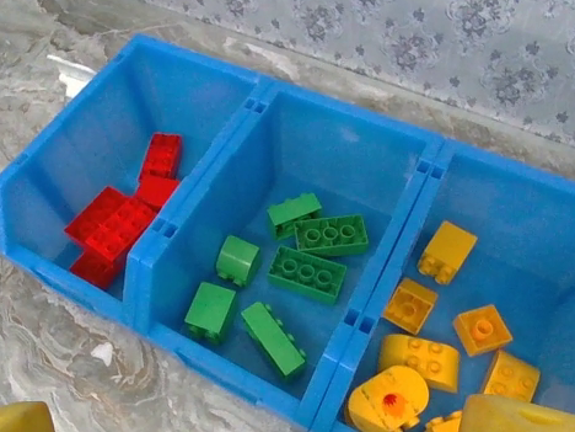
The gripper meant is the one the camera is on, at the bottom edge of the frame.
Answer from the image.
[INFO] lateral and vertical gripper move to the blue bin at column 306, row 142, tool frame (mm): right 50, then down 35
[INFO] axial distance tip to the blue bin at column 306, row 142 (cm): 37.1
